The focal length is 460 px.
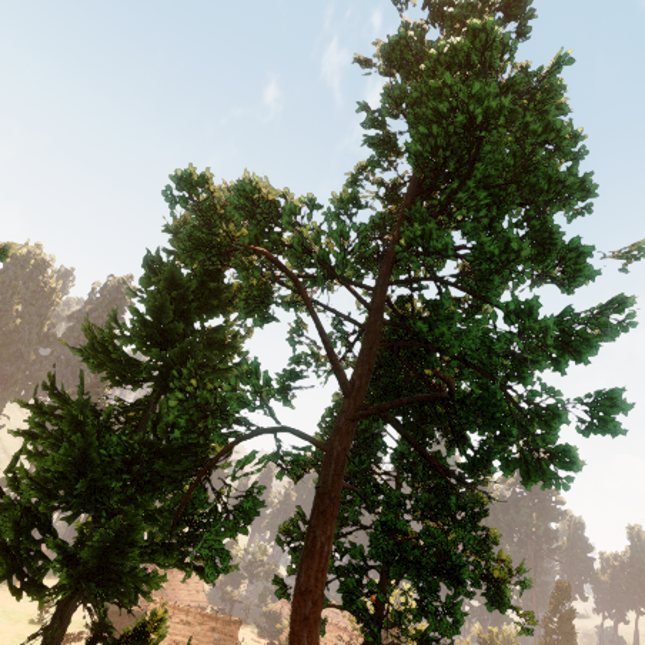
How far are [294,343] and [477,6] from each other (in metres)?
17.8

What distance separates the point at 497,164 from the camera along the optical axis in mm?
16746

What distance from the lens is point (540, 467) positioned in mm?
13532

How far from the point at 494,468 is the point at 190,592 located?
78.3 metres

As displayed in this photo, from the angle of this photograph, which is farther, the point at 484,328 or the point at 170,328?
the point at 170,328

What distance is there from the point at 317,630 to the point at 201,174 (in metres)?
13.8

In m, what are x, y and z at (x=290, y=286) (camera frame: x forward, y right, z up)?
(18.31, -1.29, 1.47)

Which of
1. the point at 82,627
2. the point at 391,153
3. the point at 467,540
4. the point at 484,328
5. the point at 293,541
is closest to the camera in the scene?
the point at 484,328

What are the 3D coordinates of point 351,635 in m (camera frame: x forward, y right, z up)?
(70.50, 4.48, -48.14)

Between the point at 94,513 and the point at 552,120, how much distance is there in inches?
822

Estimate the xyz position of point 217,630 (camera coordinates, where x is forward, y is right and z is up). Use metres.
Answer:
(59.45, -13.77, -40.30)

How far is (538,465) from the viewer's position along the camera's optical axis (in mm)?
13746

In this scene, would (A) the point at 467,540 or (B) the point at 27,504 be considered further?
(A) the point at 467,540

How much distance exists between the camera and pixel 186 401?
48.5ft

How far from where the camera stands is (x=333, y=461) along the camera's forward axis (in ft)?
44.2

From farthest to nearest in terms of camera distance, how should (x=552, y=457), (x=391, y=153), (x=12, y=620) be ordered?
(x=12, y=620) > (x=391, y=153) > (x=552, y=457)

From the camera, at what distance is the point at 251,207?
48.1 feet

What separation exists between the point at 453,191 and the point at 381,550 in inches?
543

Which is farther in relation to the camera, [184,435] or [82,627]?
[82,627]

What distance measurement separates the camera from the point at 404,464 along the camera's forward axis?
1962 centimetres

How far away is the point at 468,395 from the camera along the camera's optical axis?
17599 millimetres

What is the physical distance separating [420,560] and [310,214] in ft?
47.2

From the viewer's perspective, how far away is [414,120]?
1703cm
